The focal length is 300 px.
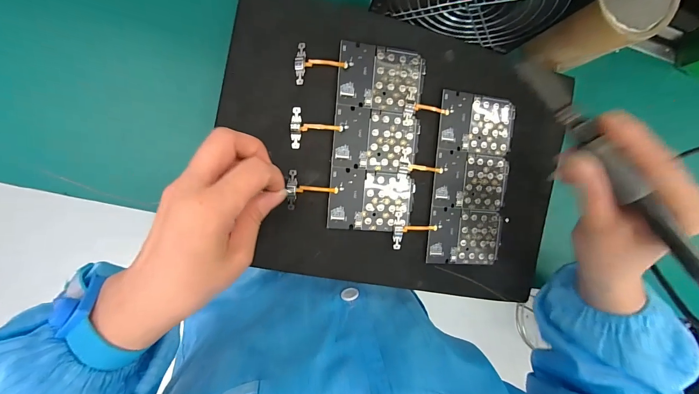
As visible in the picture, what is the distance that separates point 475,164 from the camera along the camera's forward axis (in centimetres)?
30.1

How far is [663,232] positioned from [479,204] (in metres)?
0.133

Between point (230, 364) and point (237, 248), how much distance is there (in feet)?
0.401

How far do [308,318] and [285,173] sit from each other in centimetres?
14.9

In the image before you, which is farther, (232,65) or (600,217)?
(232,65)

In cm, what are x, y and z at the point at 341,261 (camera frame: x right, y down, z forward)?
(-0.7, 6.0, 28.2)

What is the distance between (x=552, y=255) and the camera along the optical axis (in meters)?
0.322

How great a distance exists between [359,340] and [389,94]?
0.226m

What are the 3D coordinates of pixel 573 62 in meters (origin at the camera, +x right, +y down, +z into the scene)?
(0.230, -0.138, 0.312)

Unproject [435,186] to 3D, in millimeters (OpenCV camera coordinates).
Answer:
(84, -10, 295)

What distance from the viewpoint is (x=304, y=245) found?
0.915ft

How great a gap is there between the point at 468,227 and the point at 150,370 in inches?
11.23

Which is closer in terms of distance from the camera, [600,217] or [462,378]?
[600,217]

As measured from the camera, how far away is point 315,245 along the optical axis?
280 mm

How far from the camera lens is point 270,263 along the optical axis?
270 millimetres

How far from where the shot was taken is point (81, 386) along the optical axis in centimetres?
17.8

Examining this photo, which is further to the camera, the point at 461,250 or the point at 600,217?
the point at 461,250

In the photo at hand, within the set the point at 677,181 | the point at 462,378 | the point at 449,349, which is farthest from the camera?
the point at 449,349

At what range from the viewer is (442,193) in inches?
11.66

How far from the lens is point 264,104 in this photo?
263 mm

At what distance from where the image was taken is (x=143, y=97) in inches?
20.94

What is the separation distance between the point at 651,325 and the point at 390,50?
1.025 ft

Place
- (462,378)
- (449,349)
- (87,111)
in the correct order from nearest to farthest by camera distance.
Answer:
(462,378) < (449,349) < (87,111)
